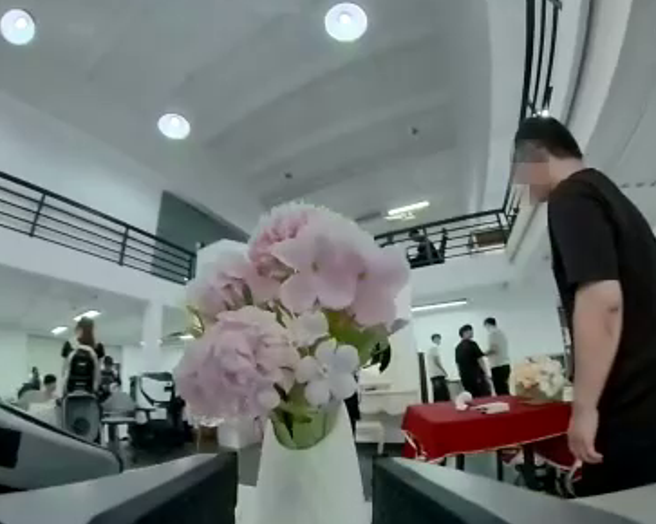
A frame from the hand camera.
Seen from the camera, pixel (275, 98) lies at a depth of 499 centimeters.
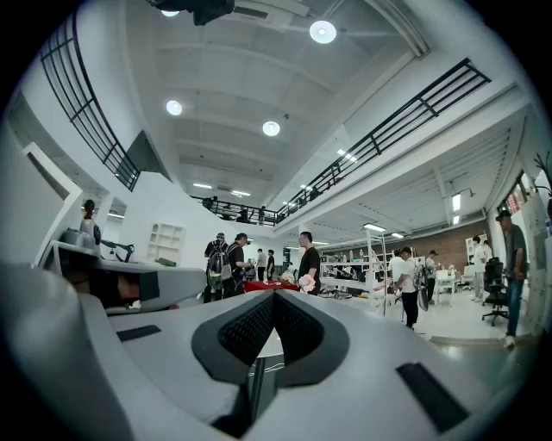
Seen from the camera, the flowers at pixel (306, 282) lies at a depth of 92 centimeters.
